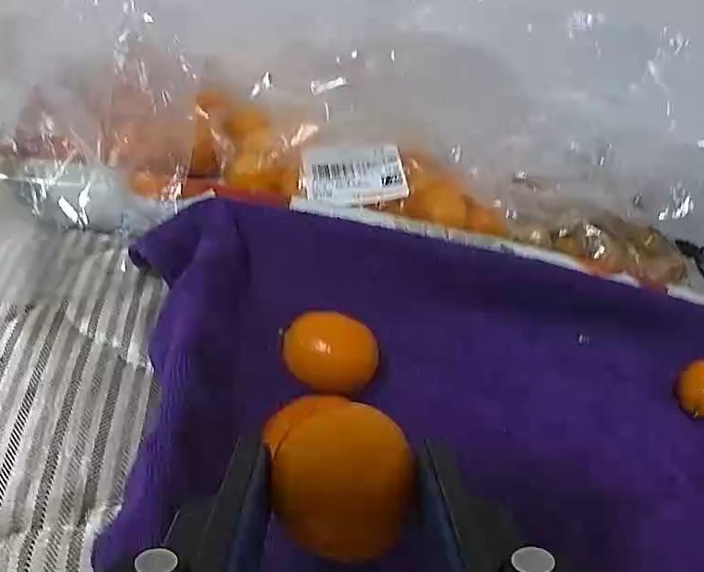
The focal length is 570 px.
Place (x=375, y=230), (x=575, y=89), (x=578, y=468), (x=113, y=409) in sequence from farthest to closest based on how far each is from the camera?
(x=575, y=89), (x=375, y=230), (x=578, y=468), (x=113, y=409)

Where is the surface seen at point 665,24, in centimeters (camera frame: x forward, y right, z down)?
(37.4, 25.4, -21.4)

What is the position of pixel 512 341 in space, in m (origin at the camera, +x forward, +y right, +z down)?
(0.277, 0.081, 0.028)

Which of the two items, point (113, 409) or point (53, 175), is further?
point (53, 175)

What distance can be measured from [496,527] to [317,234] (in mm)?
185

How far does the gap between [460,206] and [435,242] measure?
6.9cm

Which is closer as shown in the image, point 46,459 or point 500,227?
point 46,459

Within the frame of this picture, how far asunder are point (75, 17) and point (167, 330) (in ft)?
0.65

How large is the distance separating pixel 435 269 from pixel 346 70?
129 mm

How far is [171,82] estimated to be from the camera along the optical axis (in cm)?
27.5

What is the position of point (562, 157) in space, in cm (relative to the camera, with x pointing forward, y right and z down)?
(34.8, 13.8, -8.5)

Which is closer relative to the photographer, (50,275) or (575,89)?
(50,275)

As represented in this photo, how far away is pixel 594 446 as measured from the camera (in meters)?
0.23

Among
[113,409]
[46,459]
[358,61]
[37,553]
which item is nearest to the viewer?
[37,553]

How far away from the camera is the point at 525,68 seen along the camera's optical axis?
34.4cm

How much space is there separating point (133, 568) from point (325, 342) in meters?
0.14

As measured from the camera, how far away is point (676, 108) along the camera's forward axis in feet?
1.11

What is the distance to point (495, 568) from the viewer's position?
74 mm

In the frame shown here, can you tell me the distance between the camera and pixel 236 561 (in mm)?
77

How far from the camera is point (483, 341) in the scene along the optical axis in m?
0.27

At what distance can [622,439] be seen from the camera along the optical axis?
244 mm

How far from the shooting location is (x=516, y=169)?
1.120 feet

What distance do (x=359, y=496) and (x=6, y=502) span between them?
4.89 inches
